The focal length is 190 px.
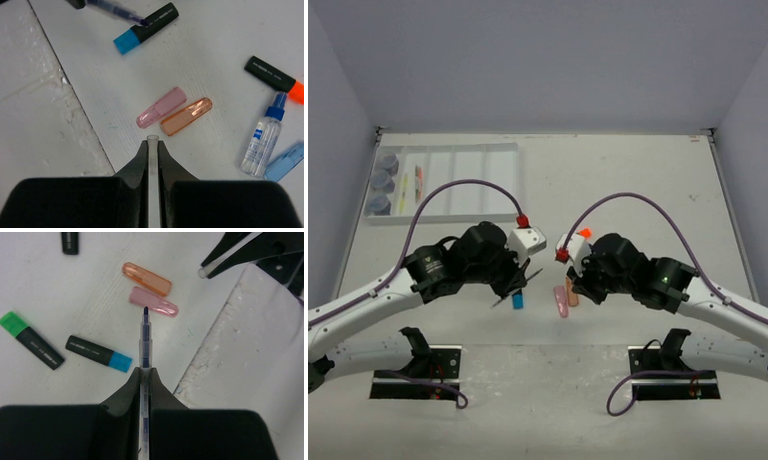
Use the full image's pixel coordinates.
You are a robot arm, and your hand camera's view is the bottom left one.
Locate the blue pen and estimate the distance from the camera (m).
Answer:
(145, 339), 0.132 m

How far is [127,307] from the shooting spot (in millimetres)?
306

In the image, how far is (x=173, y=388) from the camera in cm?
32.7

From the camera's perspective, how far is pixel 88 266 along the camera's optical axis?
0.293 metres

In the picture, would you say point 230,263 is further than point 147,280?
No

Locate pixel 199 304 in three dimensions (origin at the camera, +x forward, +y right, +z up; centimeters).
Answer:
(32.5, 7.9, 7.6)

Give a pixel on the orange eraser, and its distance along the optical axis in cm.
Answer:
(146, 278), 29.7 cm

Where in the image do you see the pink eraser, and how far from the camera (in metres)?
[154,307], 0.302 metres

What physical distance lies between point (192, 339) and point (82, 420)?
30.3 cm

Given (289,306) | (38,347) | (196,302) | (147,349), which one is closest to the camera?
(147,349)

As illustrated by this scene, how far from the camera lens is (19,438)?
0.032 metres

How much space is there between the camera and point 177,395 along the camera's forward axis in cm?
32.5

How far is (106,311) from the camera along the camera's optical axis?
0.302 metres

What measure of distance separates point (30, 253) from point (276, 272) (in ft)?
1.372

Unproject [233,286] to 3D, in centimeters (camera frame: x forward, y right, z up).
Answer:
(33.3, 14.2, 11.0)

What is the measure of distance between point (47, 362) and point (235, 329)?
1.053 ft

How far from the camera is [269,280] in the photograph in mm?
339

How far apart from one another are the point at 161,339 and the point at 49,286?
196 mm

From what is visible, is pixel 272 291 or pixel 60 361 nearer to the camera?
pixel 60 361

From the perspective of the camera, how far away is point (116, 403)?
0.079 metres

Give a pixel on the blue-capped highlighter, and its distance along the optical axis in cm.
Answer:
[97,360], 29.1 cm
